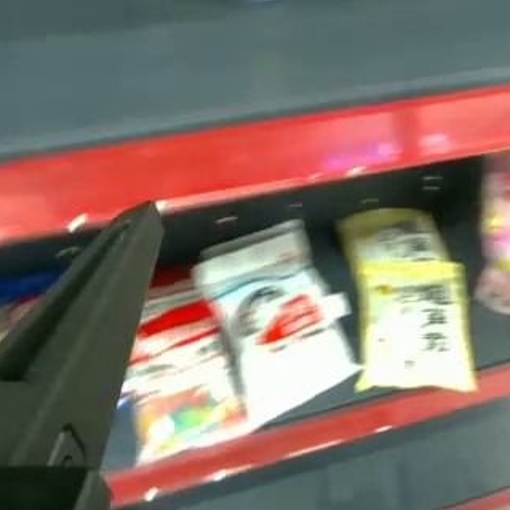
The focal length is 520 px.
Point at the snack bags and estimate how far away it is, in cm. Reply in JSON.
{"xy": [408, 301], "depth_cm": 68.7}
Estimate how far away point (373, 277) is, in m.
0.716
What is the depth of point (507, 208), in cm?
61.4
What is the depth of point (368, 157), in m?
0.318
